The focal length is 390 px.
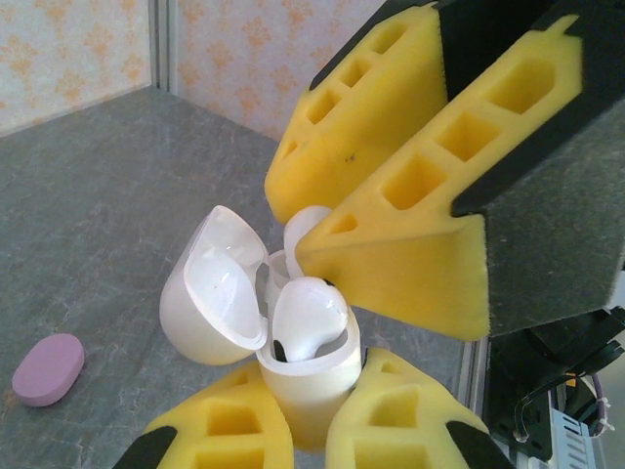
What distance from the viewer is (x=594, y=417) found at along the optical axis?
0.439 m

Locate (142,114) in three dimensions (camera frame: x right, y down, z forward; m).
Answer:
(-0.303, -0.220, 0.698)

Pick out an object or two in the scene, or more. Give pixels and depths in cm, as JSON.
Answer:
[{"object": "charging case", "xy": [294, 375], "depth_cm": 7.0}]

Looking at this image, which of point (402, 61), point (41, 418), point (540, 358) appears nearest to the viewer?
point (402, 61)

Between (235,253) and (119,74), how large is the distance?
78.0 centimetres

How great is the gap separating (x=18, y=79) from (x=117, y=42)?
0.638 ft

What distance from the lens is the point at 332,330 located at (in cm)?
7.5

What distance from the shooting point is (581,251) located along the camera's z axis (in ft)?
0.216

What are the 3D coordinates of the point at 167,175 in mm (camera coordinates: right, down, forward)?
(-214, -91, 584)

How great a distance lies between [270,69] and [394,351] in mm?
554

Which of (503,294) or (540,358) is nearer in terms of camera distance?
(503,294)

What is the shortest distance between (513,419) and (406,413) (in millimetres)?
423

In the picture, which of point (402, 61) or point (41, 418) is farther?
point (41, 418)

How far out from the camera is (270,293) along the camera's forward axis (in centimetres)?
8.9

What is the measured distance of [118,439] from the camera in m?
0.315

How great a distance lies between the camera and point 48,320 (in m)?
0.374

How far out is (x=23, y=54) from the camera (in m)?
0.557

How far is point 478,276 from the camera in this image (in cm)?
6.3
